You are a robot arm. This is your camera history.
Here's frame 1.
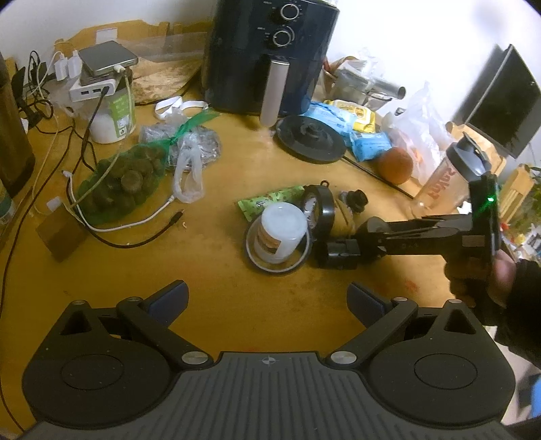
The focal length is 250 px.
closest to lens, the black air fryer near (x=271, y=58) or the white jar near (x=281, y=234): The white jar.
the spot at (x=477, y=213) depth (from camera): 19cm.
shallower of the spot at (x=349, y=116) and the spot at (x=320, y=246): The spot at (x=320, y=246).
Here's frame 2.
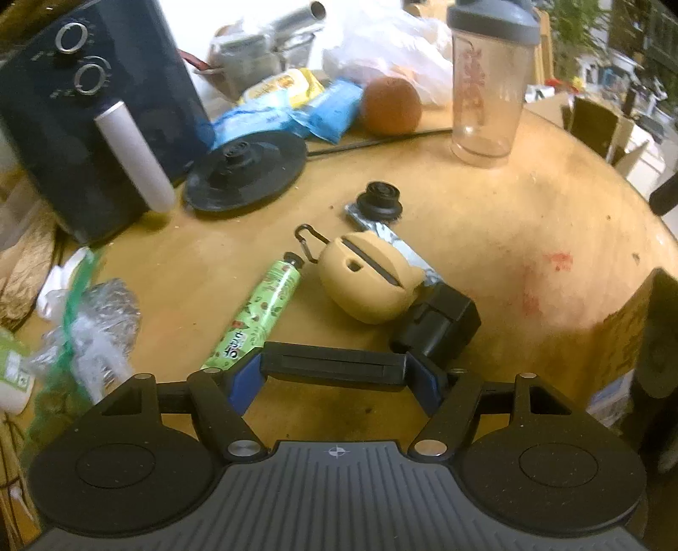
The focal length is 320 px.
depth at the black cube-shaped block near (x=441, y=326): 17cm.
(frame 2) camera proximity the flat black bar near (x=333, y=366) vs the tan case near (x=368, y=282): The flat black bar.
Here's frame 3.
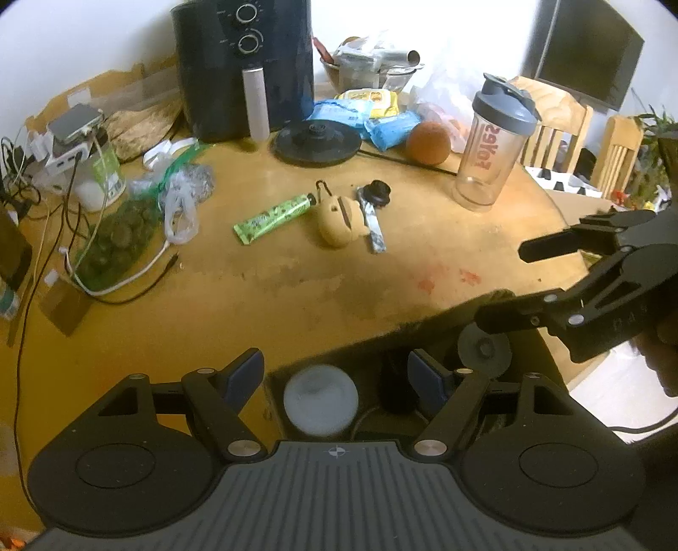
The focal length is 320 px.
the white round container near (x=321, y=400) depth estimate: 22cm.
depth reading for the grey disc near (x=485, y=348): 27cm.
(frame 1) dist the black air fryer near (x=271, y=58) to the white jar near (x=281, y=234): 33cm.
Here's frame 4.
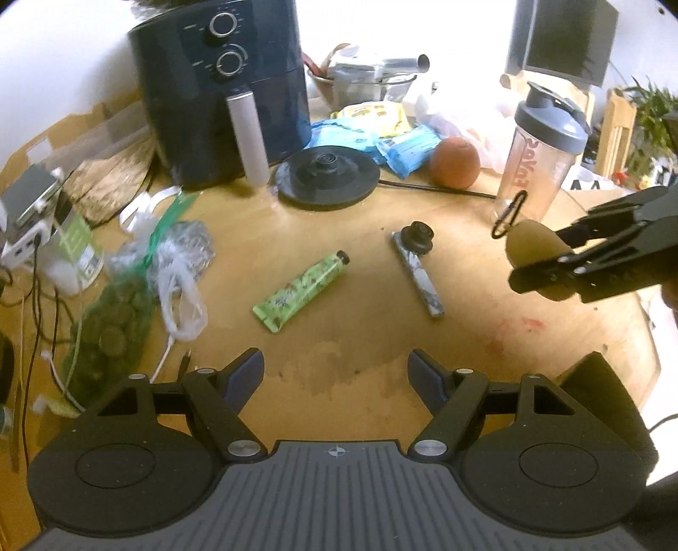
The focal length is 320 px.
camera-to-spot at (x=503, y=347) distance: 29cm.
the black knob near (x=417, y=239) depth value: 35cm.
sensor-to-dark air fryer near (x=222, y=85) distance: 33cm.
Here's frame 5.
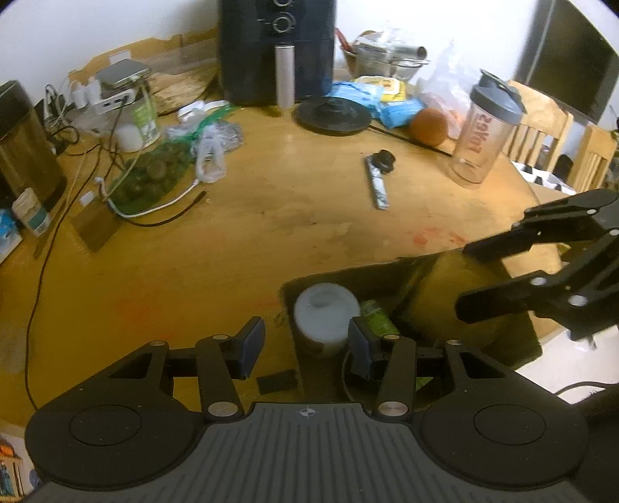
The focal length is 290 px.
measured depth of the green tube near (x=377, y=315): 27cm.
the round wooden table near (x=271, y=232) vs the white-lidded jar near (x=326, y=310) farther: The round wooden table.
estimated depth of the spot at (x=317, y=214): 38cm.
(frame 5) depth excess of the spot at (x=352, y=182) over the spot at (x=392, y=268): 17cm.
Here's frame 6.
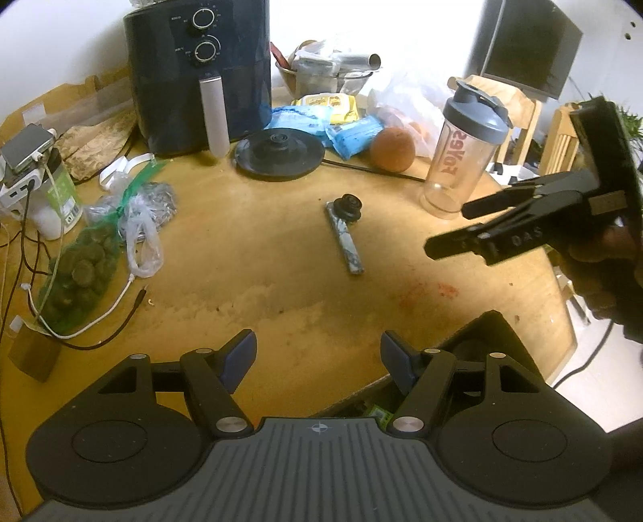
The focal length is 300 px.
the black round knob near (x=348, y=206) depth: 39cm.
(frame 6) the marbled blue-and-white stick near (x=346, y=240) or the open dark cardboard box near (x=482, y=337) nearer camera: The open dark cardboard box.
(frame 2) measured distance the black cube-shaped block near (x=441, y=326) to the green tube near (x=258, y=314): 12cm.
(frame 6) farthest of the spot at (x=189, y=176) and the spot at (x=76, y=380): The spot at (x=189, y=176).
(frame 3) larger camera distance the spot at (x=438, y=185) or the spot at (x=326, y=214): The spot at (x=438, y=185).
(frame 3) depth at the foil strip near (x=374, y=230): 39cm.
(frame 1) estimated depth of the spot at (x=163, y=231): 31cm.
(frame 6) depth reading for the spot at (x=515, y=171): 72cm.
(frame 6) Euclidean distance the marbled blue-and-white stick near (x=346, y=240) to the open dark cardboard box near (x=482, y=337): 20cm.
